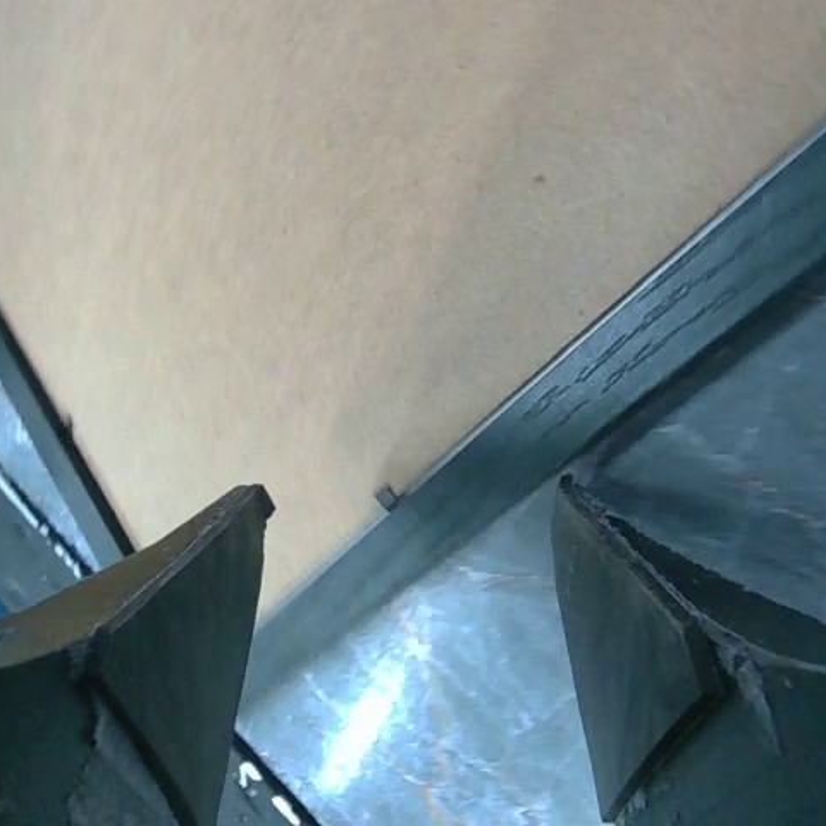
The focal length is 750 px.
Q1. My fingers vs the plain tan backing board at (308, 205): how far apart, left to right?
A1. left 0.9 inches

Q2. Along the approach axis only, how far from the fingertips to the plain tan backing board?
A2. ~2.7 inches

